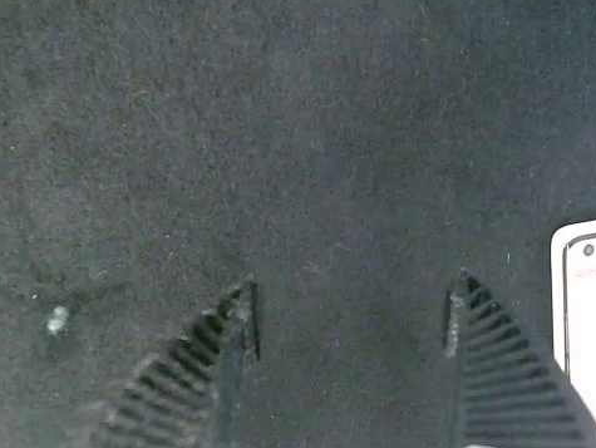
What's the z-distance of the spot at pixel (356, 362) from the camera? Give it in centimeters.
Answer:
22.7 cm
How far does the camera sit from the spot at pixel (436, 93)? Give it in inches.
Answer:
8.4 in
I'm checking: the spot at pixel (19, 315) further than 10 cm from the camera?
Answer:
yep
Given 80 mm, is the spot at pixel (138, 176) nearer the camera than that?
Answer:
nope
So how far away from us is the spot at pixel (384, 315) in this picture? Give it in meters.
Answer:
0.226 m
